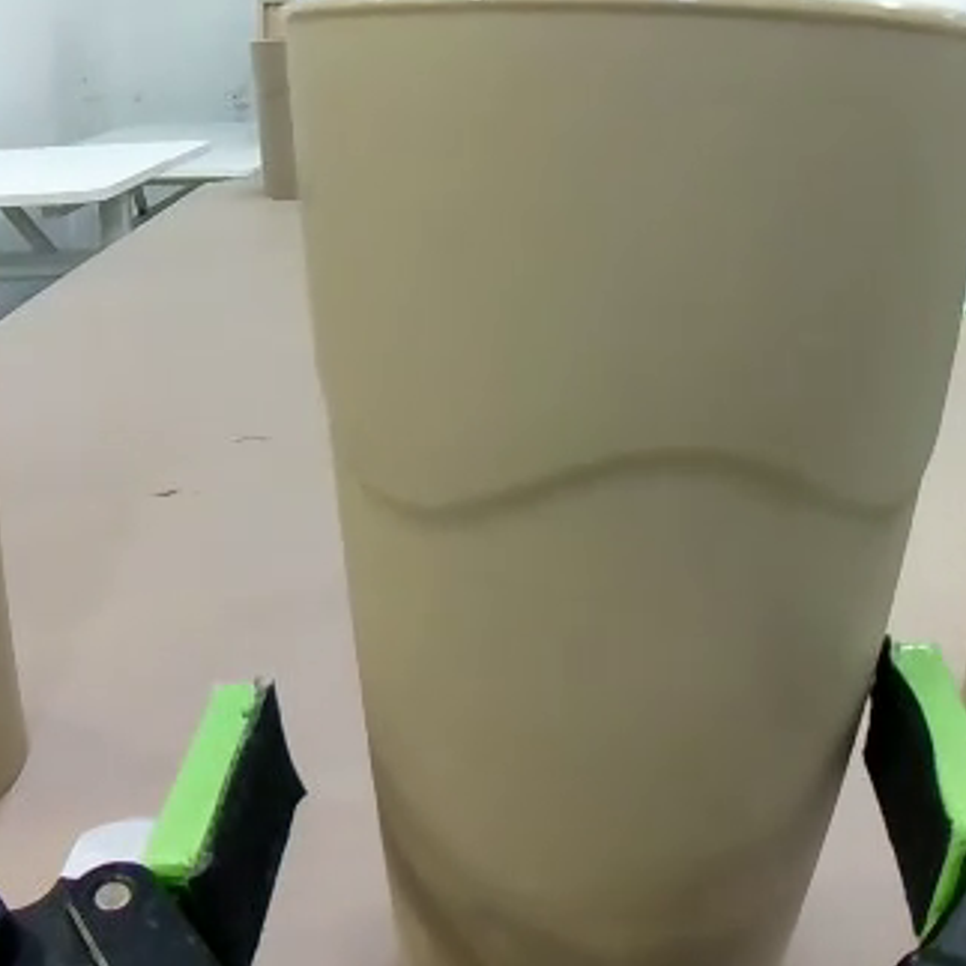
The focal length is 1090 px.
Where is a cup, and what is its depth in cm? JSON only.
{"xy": [641, 500], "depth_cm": 9.9}
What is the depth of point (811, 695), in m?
0.115
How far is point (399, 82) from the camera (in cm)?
9.2
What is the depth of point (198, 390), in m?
0.486
